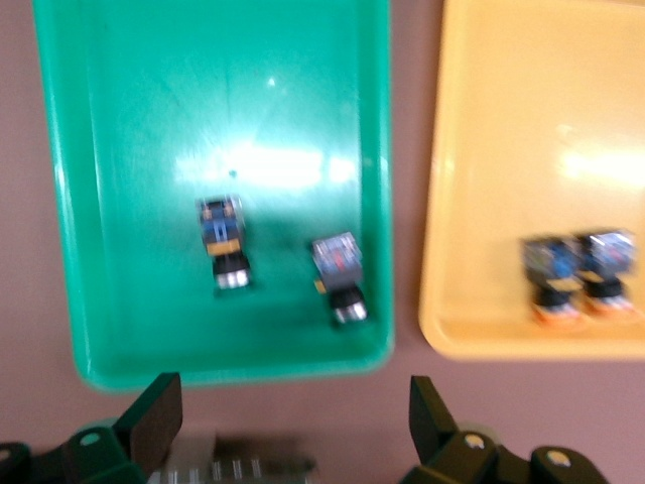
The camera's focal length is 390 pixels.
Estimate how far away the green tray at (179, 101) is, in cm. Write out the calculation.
Real size ~ 24.9 cm
Opposite edges: (57, 195), (389, 190)
Size in the image = sqrt((389 - 57)**2 + (195 - 190)**2) = 332 px
Depth = focal length * real size / size in the image = 390 * 24.9 / 332 = 29.2 cm
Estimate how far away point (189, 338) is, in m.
0.330
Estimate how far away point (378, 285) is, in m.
0.327
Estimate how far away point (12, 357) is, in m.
0.316
